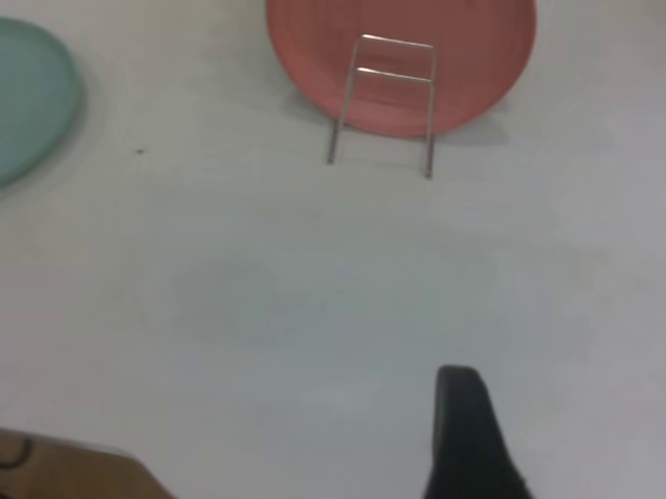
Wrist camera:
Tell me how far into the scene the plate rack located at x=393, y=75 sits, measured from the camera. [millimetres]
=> 550 millimetres.
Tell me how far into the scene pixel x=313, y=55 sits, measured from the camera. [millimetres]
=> 537 millimetres.
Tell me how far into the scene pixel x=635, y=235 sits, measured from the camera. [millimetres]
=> 518 millimetres.
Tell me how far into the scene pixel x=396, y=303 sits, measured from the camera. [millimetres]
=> 480 millimetres.
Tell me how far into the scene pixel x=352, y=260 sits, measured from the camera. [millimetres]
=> 497 millimetres.
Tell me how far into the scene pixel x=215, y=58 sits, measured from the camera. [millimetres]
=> 606 millimetres.
